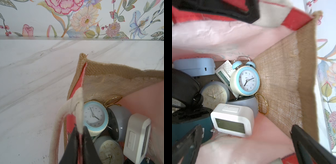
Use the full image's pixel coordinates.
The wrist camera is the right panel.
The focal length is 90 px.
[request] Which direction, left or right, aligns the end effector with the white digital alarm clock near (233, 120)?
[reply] left
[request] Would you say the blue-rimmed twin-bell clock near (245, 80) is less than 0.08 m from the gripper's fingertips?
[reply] no
